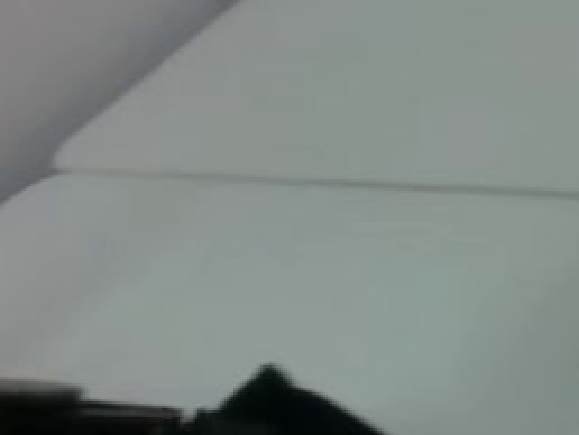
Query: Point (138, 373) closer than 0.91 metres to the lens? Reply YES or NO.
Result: YES.
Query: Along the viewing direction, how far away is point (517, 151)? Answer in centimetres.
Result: 52.5
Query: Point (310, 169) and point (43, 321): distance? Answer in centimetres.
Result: 13.3
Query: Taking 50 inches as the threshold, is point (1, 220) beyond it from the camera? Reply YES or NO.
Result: NO.
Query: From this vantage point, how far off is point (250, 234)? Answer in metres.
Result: 0.583
